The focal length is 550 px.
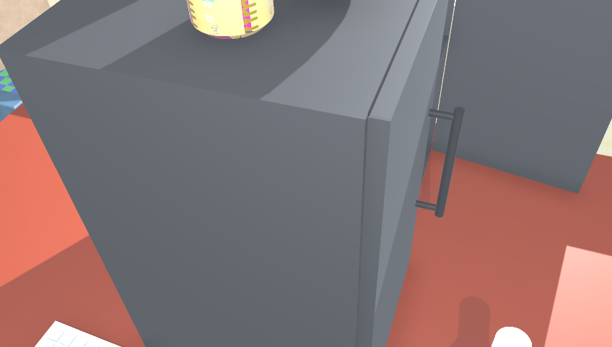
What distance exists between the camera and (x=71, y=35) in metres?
0.414

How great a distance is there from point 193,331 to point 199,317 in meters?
0.040

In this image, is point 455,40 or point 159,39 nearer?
point 159,39

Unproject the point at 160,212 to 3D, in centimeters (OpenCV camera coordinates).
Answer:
(-12.6, 3.4, 47.7)

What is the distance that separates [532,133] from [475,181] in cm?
12.0

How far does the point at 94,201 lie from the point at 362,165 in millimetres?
275

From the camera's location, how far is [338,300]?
1.558ft

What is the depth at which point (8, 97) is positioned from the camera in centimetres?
206.3

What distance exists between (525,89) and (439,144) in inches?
7.30

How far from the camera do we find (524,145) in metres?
0.875

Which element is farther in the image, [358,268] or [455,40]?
[455,40]

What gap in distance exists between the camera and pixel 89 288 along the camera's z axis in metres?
0.799

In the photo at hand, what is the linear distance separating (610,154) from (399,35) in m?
0.787

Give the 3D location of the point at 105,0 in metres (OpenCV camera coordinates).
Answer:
(-0.165, -0.142, 0.451)

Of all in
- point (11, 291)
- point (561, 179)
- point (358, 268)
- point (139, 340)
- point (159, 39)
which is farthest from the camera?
point (561, 179)

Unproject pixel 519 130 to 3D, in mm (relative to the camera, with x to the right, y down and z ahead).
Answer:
(334, -67, 861)

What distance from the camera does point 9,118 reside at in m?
1.094

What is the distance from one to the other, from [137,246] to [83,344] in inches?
10.63

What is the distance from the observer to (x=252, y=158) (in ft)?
1.268

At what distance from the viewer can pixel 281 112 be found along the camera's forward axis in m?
0.347

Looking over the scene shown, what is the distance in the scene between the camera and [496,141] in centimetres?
89.5

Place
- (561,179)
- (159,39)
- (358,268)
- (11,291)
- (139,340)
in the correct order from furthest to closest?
(561,179), (11,291), (139,340), (358,268), (159,39)

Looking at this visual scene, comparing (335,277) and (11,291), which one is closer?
(335,277)
